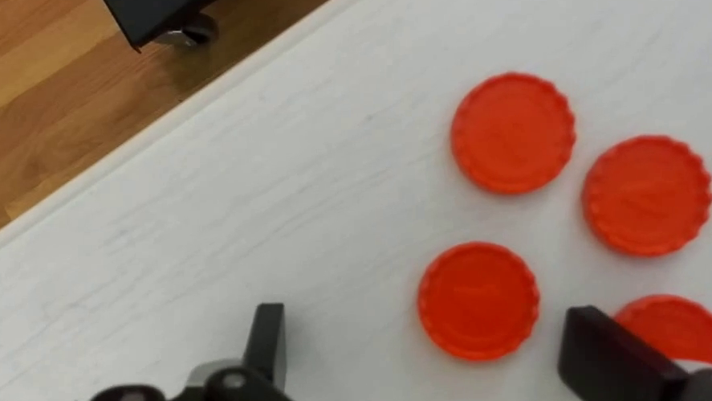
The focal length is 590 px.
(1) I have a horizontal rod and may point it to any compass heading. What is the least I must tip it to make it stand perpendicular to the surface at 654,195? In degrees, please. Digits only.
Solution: 88
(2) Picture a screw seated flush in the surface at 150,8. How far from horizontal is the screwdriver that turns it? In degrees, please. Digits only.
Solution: 79
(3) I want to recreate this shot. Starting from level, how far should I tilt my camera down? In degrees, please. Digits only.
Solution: 87
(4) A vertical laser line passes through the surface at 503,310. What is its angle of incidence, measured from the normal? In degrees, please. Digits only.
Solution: 1
